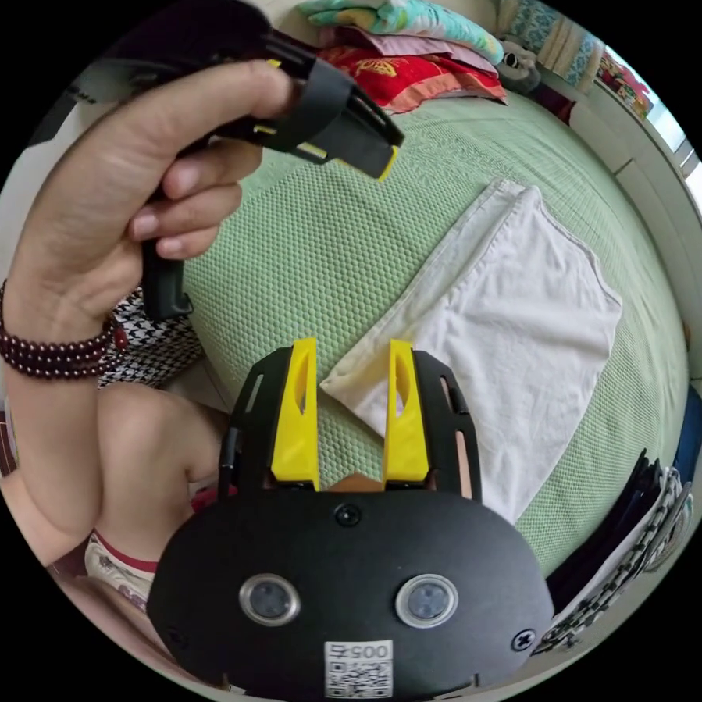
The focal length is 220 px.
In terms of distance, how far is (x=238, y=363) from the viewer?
0.216 metres

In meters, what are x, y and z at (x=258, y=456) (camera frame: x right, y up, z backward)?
(-0.031, -0.035, -0.063)

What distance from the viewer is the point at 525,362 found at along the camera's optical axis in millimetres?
194

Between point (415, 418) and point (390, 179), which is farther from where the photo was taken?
point (390, 179)

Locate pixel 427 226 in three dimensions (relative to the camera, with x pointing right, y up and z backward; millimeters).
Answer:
(84, 137, -211)

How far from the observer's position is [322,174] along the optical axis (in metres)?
0.229

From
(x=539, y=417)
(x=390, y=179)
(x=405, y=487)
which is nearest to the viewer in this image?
(x=405, y=487)

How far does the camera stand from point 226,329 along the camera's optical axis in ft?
0.716

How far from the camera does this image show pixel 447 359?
199 millimetres

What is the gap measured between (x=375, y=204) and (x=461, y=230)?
103 millimetres

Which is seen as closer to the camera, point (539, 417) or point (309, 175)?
point (539, 417)

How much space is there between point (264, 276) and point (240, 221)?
96 mm

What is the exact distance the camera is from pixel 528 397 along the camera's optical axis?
7.49 inches

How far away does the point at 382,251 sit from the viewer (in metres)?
0.211

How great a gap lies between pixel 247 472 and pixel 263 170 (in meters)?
0.361

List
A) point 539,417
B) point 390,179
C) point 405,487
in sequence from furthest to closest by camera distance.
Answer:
point 390,179
point 539,417
point 405,487

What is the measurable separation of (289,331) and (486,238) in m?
0.245

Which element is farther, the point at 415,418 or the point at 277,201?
the point at 277,201

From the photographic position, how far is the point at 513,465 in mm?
182

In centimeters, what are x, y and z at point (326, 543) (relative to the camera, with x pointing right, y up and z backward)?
(-0.6, -4.5, -4.0)

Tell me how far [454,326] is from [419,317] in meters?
0.036

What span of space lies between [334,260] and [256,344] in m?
0.118

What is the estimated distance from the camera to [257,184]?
9.32 inches
